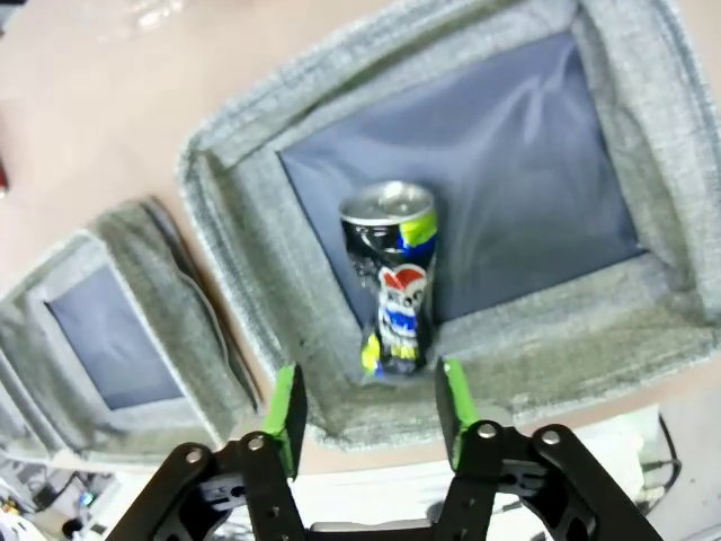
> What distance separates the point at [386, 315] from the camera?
0.247m
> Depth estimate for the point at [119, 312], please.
0.371m
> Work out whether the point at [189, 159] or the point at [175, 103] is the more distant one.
the point at [175, 103]
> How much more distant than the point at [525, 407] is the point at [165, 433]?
0.189m
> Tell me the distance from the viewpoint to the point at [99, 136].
0.306m
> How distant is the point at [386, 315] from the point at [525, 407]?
0.099m
